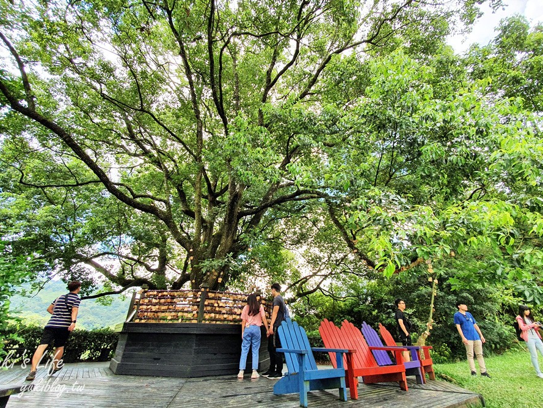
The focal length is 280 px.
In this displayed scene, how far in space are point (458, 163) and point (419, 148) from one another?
29.7 inches

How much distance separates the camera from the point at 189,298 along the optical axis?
6.84 meters

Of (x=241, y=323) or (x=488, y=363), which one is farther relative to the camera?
(x=488, y=363)

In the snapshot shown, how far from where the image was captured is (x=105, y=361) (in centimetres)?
1051

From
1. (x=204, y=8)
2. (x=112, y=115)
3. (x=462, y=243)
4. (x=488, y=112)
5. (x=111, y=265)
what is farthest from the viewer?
(x=111, y=265)

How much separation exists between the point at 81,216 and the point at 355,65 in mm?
11234

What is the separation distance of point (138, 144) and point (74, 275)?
5732 mm

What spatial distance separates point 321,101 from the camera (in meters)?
9.64

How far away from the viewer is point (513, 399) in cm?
406

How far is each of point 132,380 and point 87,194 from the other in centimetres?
813

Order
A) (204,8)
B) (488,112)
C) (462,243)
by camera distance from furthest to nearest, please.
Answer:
(204,8) → (488,112) → (462,243)

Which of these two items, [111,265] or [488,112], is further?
[111,265]

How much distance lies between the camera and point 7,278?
2330mm

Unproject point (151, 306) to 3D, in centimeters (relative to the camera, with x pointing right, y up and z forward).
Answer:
(-295, -252, 697)

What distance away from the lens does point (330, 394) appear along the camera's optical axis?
13.5ft

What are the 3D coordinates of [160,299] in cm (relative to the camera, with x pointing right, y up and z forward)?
(-272, -236, 699)

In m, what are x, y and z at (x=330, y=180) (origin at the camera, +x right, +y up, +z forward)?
(1.28, 0.50, 5.91)

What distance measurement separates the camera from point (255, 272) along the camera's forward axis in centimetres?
1277

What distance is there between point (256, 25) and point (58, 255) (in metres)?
10.1

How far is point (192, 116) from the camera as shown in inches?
417

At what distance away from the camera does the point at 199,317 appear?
6568mm

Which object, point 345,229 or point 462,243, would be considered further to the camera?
point 345,229

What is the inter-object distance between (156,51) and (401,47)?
7842 mm
